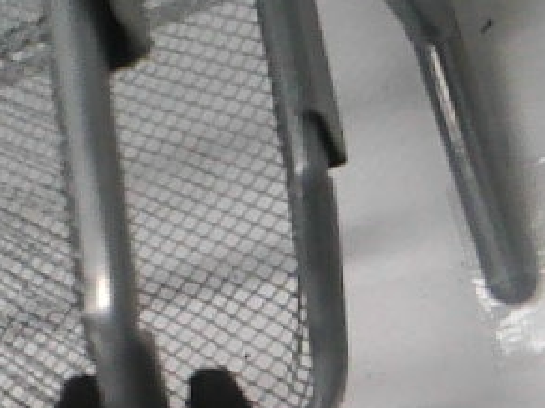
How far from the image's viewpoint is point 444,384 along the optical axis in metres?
0.21

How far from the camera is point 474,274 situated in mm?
210

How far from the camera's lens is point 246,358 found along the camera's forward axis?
230 millimetres

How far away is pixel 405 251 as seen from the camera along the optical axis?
0.22 meters

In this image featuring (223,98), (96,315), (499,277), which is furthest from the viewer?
(223,98)

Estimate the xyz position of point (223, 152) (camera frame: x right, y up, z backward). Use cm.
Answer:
(-1.2, 1.3, -23.5)

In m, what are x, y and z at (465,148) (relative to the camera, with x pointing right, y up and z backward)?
(0.040, 0.012, -0.204)

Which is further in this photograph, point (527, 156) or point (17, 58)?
point (17, 58)

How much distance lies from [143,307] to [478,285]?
0.09 m

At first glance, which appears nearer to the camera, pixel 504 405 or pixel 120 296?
pixel 120 296

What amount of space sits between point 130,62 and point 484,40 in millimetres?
134

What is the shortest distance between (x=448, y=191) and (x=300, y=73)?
2.90 inches

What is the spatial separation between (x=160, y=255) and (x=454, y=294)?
75 millimetres

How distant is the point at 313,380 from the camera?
0.552 feet

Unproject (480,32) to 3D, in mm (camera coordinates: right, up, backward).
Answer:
(46, 38, -216)

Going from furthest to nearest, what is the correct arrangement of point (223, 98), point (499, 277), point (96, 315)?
1. point (223, 98)
2. point (499, 277)
3. point (96, 315)

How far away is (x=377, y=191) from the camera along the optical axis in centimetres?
22.1

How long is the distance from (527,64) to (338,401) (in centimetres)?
8.9

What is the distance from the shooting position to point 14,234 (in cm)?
25.6

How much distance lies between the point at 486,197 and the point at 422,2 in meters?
0.04

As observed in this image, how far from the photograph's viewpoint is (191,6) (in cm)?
24.0

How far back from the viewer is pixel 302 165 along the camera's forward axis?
152 millimetres
